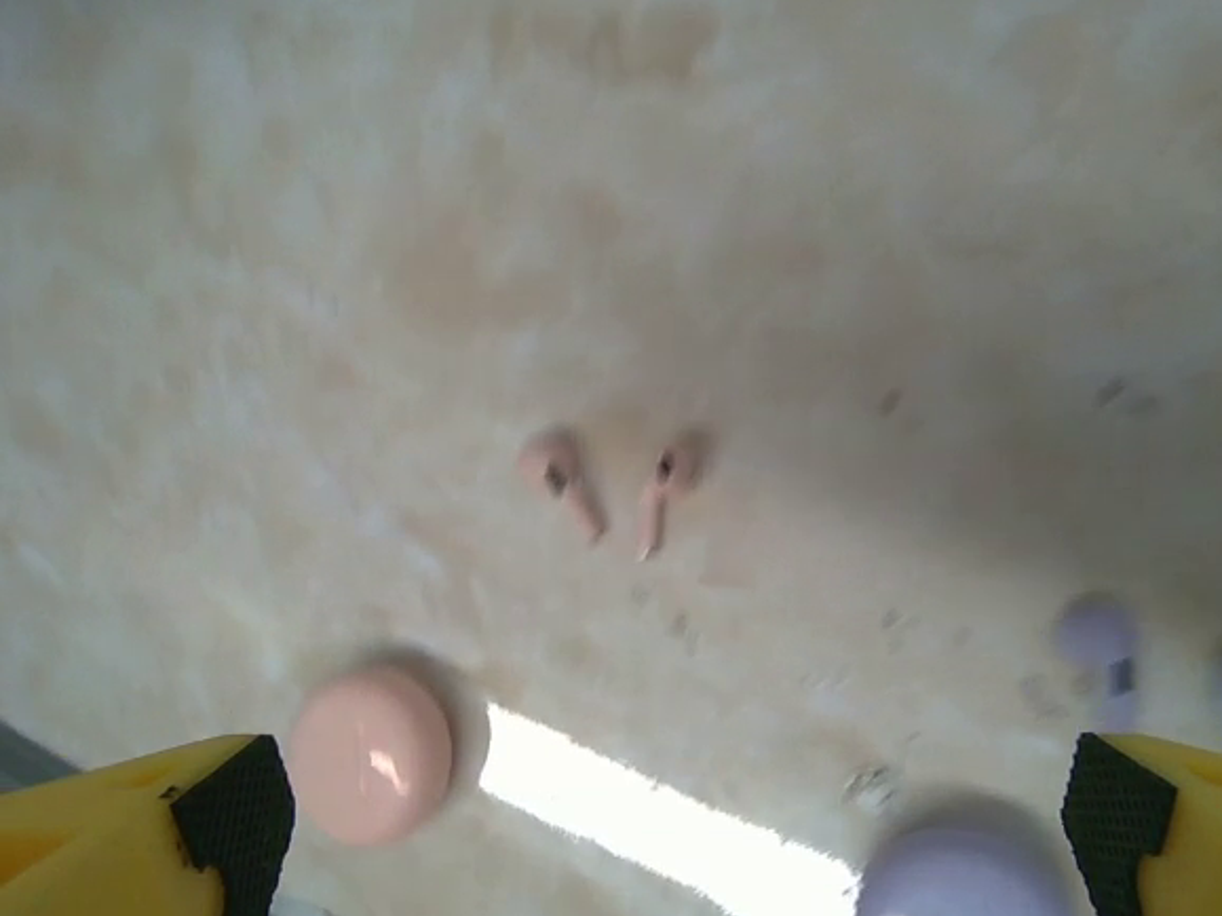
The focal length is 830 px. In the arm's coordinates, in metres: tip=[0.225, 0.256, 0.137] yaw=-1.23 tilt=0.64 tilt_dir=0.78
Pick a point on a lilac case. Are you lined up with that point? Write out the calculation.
Lilac case: pixel (961, 902)
Going straight down, the gripper lands at: (825, 656)
Offset right in the picture ≈ 0.031 m
Offset up in the picture ≈ -0.052 m
Picture right, in the arm's axes = (cos(yaw), sin(yaw)) = (cos(-1.23), sin(-1.23)) = (0.334, -0.942)
Picture up, in the arm's axes = (-sin(yaw), cos(yaw)) = (0.942, 0.334)
Move = offset right · picture right + offset up · picture up = 0.031 · (0.334, -0.942) + (-0.052) · (0.942, 0.334) = (-0.039, -0.047) m
Goal = tip + move = (0.225, 0.256) + (-0.039, -0.047) = (0.186, 0.209) m
Distance to move = √((-0.039)² + (-0.047)²) = 0.061 m
Lined up (within 0.02 m)? 0.061 ≥ 0.02, so no
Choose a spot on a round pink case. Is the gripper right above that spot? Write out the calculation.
Round pink case: pixel (372, 750)
Going straight down, the gripper lands at: (825, 656)
Offset right in the picture ≈ -0.123 m
Offset up in the picture ≈ -0.029 m
Picture right, in the arm's axes = (cos(yaw), sin(yaw)) = (cos(-1.23), sin(-1.23)) = (0.334, -0.942)
Picture up, in the arm's axes = (-sin(yaw), cos(yaw)) = (0.942, 0.334)
Move = offset right · picture right + offset up · picture up = -0.123 · (0.334, -0.942) + (-0.029) · (0.942, 0.334) = (-0.068, 0.106) m
Goal = tip + move = (0.225, 0.256) + (-0.068, 0.106) = (0.157, 0.362) m
Distance to move = √((-0.068)² + 0.106²) = 0.126 m
Lined up (within 0.02 m)? 0.126 ≥ 0.02, so no
